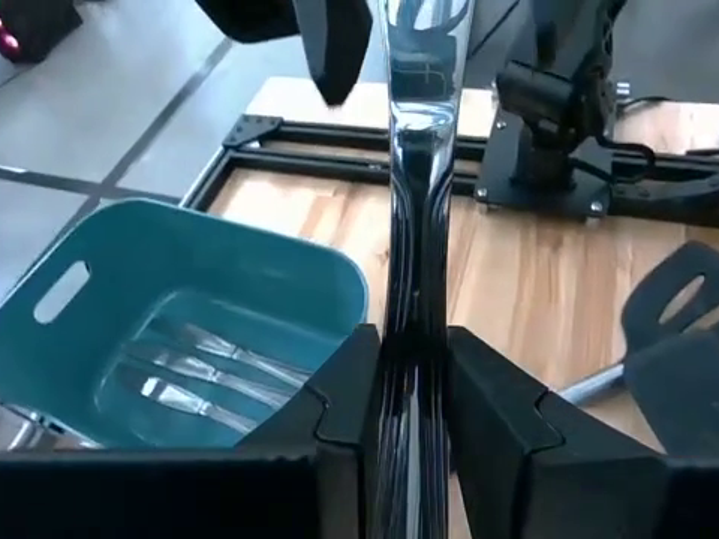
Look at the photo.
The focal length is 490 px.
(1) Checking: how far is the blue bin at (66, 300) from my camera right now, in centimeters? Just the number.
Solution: 42.0
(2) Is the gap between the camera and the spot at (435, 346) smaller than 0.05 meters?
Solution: no
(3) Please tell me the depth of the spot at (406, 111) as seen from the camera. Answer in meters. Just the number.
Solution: 0.087
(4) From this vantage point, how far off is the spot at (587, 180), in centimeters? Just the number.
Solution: 44.5
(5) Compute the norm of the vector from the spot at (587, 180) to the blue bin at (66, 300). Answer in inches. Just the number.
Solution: 18.8
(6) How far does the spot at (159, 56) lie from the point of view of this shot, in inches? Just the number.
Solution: 97.1
